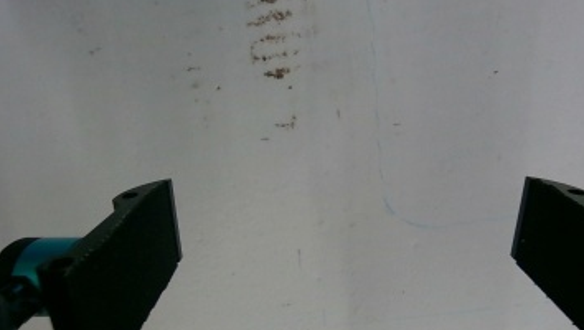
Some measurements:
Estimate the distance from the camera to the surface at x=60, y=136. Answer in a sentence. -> The z-distance from the camera to the surface at x=60, y=136 is 24.9 cm.
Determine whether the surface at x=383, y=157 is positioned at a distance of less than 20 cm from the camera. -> No.
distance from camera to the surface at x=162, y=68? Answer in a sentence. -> From the lens, the surface at x=162, y=68 is about 23.6 cm away.
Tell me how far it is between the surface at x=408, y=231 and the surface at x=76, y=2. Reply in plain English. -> Straight-line distance, the surface at x=408, y=231 to the surface at x=76, y=2: 26.6 cm.
